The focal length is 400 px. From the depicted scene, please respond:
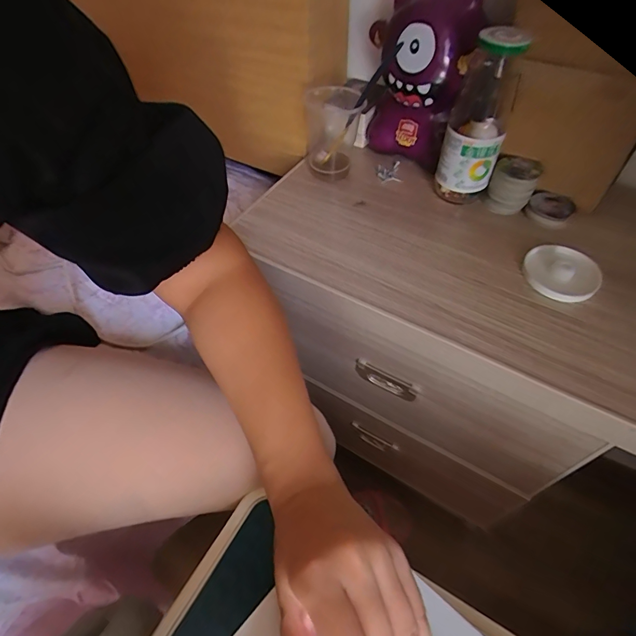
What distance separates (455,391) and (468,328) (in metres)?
0.079

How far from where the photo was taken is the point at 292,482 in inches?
10.48

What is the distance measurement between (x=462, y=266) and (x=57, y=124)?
1.148ft

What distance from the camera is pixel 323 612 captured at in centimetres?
18.9

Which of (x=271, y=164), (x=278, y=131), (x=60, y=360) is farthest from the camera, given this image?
(x=271, y=164)

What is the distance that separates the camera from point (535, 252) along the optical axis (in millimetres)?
419

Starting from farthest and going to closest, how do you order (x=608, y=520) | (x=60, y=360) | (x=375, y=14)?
(x=608, y=520) → (x=375, y=14) → (x=60, y=360)

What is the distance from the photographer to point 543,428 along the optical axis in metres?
0.379

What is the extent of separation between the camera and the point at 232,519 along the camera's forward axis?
0.336 meters

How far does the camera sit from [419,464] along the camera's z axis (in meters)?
0.588

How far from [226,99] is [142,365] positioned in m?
0.379

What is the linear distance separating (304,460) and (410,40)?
1.369 feet

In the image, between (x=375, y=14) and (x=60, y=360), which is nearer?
(x=60, y=360)

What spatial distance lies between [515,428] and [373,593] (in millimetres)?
263

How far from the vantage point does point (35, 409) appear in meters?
0.318

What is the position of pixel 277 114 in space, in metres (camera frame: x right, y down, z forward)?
(-0.052, -0.259, 0.514)

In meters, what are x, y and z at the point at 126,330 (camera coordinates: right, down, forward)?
(-0.230, 0.015, 0.483)

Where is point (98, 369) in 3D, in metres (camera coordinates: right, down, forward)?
(-0.191, 0.044, 0.351)

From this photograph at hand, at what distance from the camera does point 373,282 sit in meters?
0.403

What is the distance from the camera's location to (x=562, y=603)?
0.641 m

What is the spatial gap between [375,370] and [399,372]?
0.032 m

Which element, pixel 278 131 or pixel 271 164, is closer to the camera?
pixel 278 131

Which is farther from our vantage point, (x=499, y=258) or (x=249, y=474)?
(x=499, y=258)
